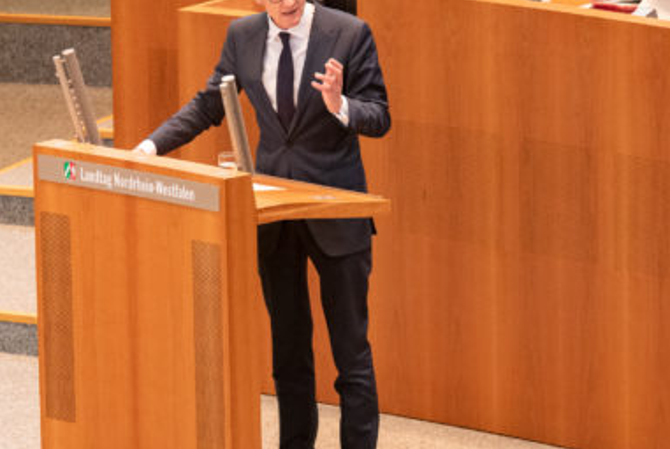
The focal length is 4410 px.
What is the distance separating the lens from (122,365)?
10.1 m

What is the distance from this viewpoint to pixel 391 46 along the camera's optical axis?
11942 millimetres

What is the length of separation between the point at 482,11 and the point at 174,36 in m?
2.35

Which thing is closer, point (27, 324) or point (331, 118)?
point (331, 118)

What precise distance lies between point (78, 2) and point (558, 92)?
8.75 metres

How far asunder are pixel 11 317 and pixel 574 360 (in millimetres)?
2369

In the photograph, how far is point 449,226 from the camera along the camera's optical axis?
39.2 ft

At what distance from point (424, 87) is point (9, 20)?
812 cm

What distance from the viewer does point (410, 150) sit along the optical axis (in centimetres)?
1199

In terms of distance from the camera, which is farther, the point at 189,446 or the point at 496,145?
the point at 496,145

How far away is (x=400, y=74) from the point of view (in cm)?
1193

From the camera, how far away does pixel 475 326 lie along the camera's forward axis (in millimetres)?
12015

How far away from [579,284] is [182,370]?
2.01 metres

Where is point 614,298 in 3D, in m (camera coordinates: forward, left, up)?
(11.46, -0.73, -0.19)

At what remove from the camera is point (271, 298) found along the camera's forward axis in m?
10.6

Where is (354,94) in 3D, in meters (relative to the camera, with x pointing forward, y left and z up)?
(10.42, -0.05, 0.31)

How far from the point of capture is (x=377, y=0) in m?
12.0

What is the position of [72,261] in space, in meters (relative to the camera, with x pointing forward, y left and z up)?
(10.15, 0.60, -0.09)

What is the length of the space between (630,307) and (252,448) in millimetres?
1869

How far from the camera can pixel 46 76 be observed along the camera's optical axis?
20.0 m

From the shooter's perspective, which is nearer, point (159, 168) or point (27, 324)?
point (159, 168)
